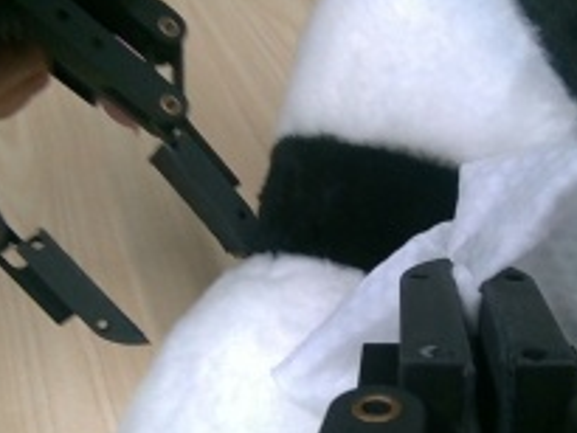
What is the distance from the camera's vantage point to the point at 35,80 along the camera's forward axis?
0.718 ft

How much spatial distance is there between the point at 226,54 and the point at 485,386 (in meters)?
0.334

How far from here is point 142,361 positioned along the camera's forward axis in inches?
10.63

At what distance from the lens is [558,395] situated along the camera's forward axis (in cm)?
6.7

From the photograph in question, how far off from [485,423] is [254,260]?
10.5 cm

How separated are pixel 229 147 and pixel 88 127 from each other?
8.6 cm

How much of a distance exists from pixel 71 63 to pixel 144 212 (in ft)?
0.462

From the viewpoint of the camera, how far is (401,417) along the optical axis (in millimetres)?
64

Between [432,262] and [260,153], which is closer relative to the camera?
[432,262]

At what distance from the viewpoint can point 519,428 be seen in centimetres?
6.8

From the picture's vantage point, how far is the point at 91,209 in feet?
1.083

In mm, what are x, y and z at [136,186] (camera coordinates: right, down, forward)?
(-76, -14, 334)

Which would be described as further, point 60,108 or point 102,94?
point 60,108

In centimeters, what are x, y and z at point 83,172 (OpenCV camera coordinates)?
(-10.5, -2.2, 34.8)

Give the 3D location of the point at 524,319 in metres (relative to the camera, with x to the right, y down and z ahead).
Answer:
(0.032, 0.014, 0.079)

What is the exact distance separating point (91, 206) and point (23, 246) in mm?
170

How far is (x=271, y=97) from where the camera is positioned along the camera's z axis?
35.5cm

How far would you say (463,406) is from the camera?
2.78 inches

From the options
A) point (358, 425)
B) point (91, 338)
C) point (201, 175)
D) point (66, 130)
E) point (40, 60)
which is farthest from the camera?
point (66, 130)

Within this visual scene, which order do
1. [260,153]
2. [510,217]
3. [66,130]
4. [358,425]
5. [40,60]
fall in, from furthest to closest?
[66,130] > [260,153] > [40,60] > [510,217] > [358,425]

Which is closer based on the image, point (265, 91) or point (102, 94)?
point (102, 94)

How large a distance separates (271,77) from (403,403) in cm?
31.5

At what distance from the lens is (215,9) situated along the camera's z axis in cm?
41.5
